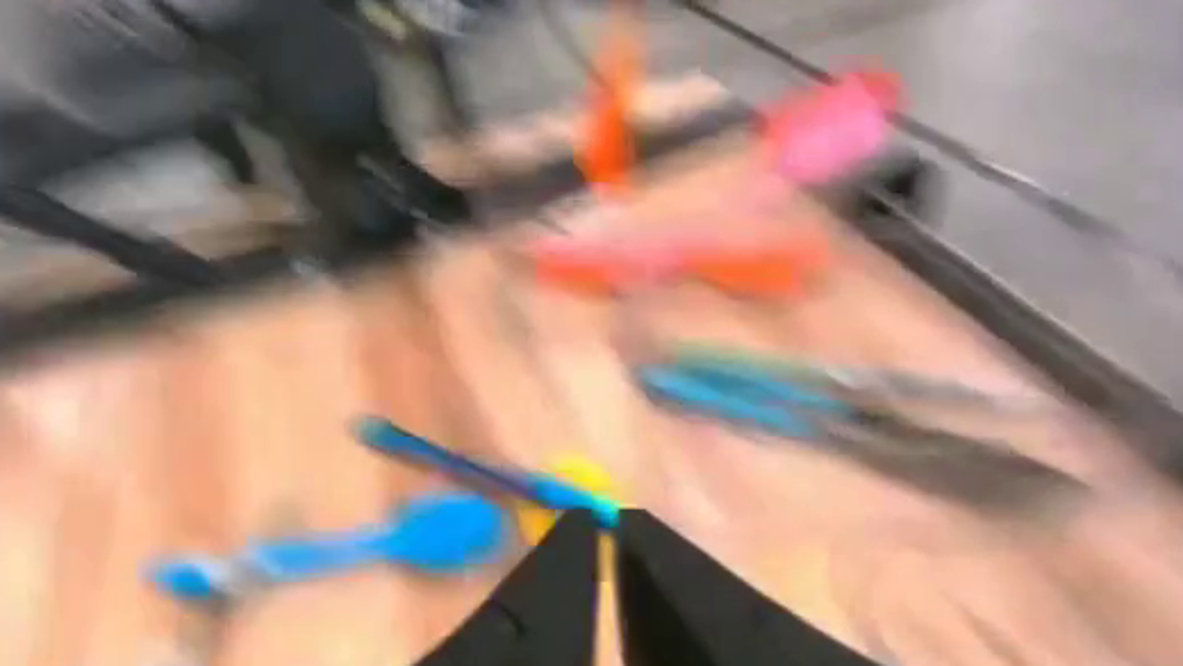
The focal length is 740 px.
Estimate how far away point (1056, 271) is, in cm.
49.6
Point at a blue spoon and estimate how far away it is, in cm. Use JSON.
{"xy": [442, 535], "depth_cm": 40.9}
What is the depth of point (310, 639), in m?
0.386
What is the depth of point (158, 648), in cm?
39.4
